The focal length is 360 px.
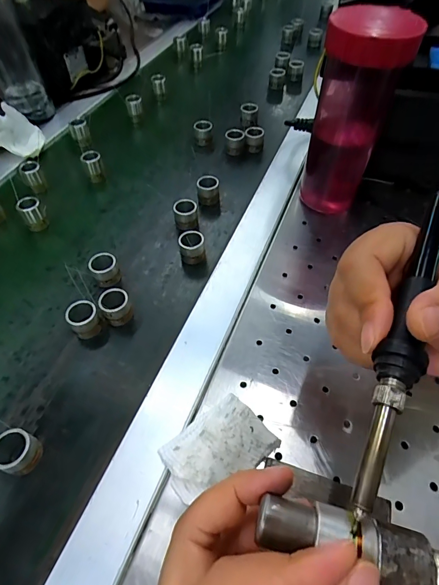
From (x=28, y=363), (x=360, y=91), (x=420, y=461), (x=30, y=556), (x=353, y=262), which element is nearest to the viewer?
(x=353, y=262)

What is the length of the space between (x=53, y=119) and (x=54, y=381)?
454 mm

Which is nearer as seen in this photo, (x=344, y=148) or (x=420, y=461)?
(x=420, y=461)

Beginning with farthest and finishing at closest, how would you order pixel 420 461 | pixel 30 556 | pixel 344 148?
pixel 344 148 → pixel 420 461 → pixel 30 556

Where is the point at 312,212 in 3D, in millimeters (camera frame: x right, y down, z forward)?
(101, -87, 391)

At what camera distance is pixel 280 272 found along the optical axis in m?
0.344

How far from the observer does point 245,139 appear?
471mm

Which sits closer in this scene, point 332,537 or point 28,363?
point 332,537

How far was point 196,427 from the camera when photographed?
25.0 cm

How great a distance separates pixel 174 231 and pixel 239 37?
902 mm

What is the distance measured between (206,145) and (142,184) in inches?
4.55

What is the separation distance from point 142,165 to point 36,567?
42.4cm

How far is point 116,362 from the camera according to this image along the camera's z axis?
0.299 meters

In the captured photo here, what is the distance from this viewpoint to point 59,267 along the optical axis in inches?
14.24

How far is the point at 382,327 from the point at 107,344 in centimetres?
22.5

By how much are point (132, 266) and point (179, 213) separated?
2.88 inches

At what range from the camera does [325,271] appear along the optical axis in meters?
0.345

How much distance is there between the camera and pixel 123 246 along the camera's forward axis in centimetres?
37.5

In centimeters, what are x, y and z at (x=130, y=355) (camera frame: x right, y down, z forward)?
(-7.5, 5.3, 30.4)

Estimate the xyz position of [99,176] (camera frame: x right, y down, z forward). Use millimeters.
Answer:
(-146, -140, 439)

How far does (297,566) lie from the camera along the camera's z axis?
12.1 cm

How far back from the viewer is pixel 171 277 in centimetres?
35.0
